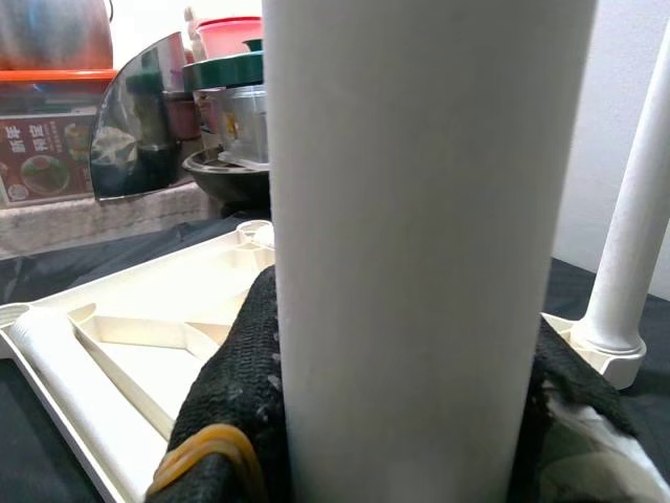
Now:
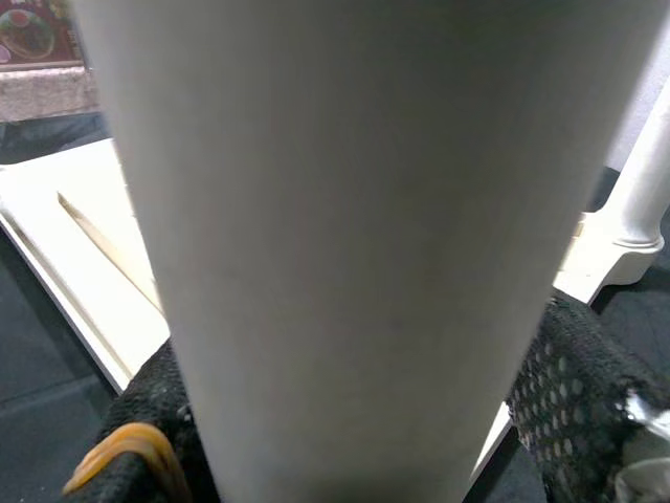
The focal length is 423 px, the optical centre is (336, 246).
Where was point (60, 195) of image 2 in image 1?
[76, 328]
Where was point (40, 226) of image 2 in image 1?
[57, 362]
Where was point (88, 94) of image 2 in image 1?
[96, 222]
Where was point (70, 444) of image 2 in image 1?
out of view
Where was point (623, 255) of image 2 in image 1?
[610, 361]
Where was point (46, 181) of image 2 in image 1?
[63, 315]
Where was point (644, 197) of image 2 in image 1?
[617, 307]
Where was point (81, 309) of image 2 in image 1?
[97, 448]
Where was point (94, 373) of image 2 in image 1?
out of view
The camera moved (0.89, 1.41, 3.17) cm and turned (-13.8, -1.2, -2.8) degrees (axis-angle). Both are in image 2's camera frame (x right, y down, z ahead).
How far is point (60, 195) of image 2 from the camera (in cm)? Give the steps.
In image 1: (76, 328)
Lens distortion: small
Without the rotation = (76, 328) rotated by (13.8, 1.2, 2.8) degrees = (90, 213)
Parallax in x = 90 - 60 = 30 px
Pixels from centre = 90 - 336 = -246 px
Depth = (focal length · move right - pixels from centre · move ahead) / parallax = (423 · 0.89 - (-246) · 3.17) / 30 = (376.47 - (-779.82)) / 30 = 1156.29 / 30 = 38.5 cm
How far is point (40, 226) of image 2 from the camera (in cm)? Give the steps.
In image 1: (57, 362)
Lens distortion: small
Without the rotation = (57, 362) rotated by (13.8, 1.2, 2.8) degrees = (75, 244)
Parallax in x = 75 - 40 = 35 px
Pixels from centre = 75 - 336 = -261 px
Depth = (focal length · move right - pixels from centre · move ahead) / parallax = (423 · 0.89 - (-261) · 3.17) / 35 = (376.47 - (-827.37)) / 35 = 1203.84 / 35 = 34.4 cm
